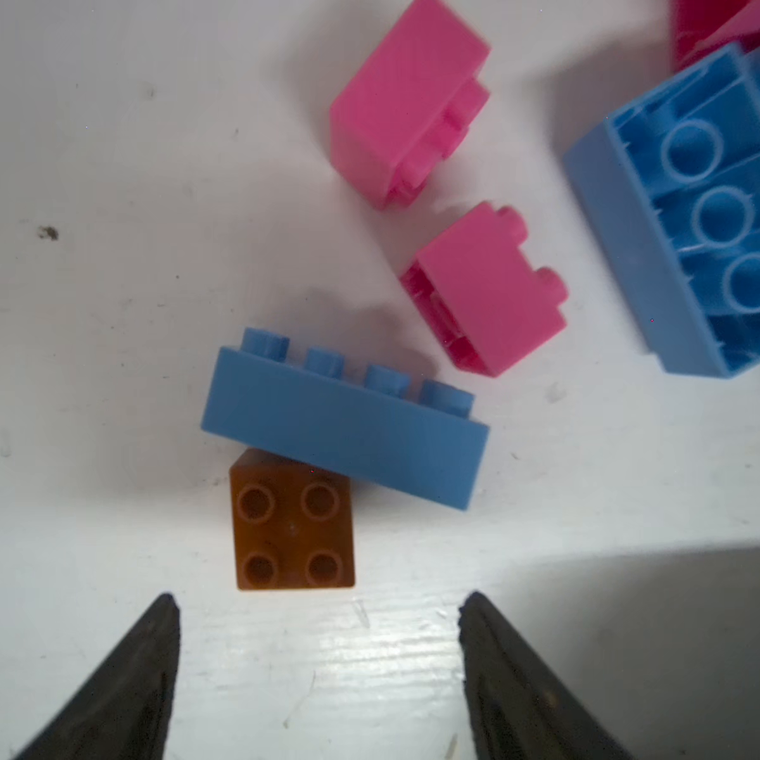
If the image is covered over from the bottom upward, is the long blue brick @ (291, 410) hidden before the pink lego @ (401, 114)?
Yes.

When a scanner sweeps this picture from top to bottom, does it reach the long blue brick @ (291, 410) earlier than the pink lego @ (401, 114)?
No.

